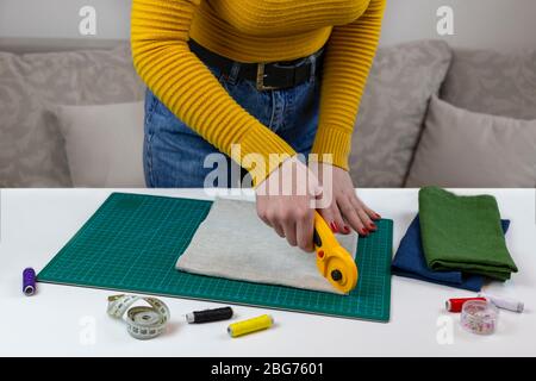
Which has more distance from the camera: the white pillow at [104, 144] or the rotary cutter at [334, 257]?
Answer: The white pillow is more distant.
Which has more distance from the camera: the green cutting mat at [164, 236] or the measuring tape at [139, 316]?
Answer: The green cutting mat is more distant.
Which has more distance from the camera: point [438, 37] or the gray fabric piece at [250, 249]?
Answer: Point [438, 37] is more distant.
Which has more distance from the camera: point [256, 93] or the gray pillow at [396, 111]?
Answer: The gray pillow at [396, 111] is more distant.
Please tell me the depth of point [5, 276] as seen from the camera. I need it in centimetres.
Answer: Looks like 200.1 cm.
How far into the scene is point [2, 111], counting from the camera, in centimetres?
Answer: I'd estimate 337.8 cm.
